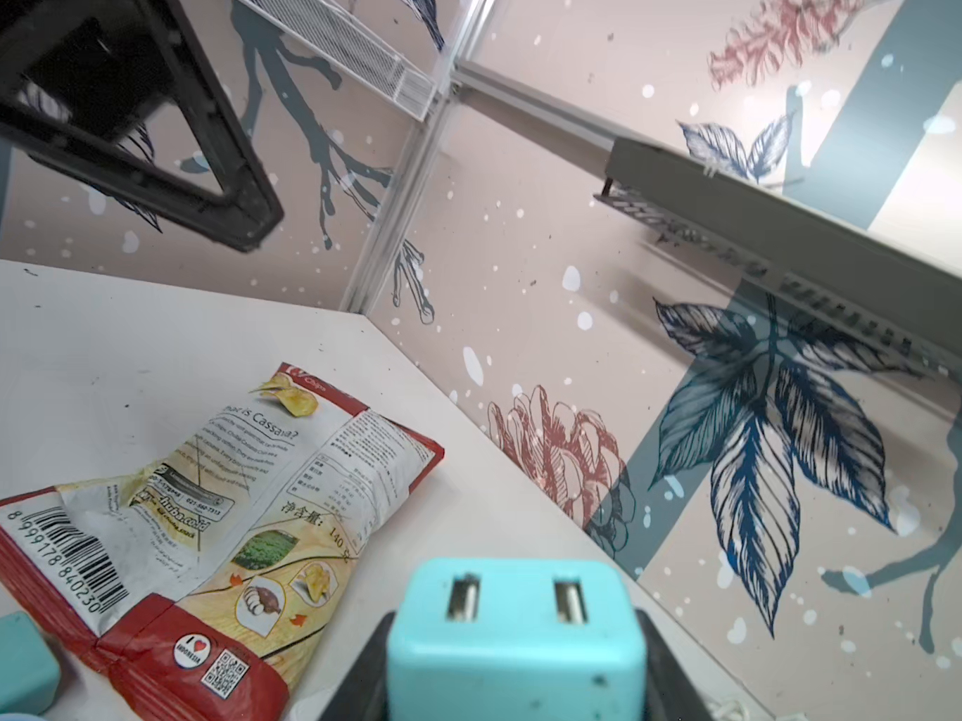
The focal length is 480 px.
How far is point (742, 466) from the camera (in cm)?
55.1
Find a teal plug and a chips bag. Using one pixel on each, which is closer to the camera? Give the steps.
Teal plug: at (514, 644), depth ~ 7.1 cm
Chips bag: at (181, 568), depth ~ 28.0 cm
Depths: 7.1 < 28.0
Answer: teal plug
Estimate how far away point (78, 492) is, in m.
0.272
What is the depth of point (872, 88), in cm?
50.2
